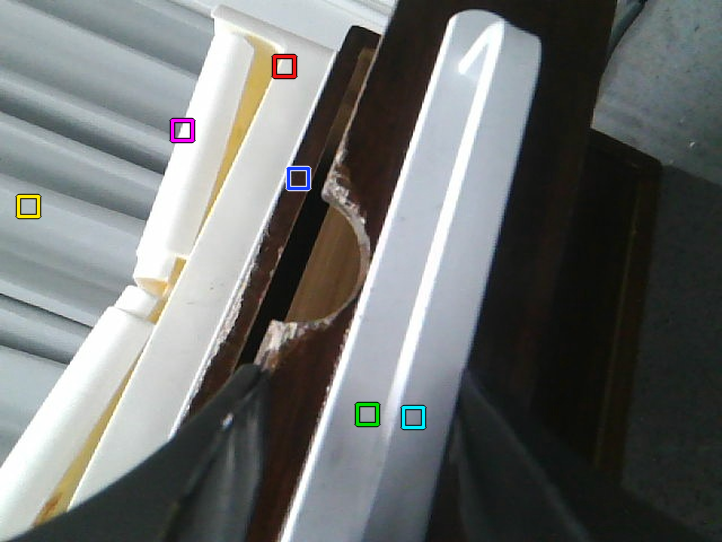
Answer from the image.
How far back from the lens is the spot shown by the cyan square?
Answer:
113 millimeters
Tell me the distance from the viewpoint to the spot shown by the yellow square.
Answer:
763 millimeters
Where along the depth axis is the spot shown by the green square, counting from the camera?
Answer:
137 millimeters
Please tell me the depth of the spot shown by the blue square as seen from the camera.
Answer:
286 millimeters
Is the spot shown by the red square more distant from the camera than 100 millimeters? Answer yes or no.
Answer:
yes
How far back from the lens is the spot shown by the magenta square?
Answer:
298 millimeters
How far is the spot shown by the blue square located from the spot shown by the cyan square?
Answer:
191 millimeters
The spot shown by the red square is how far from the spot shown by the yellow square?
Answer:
613 millimeters
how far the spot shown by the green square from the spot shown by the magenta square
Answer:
214 millimeters
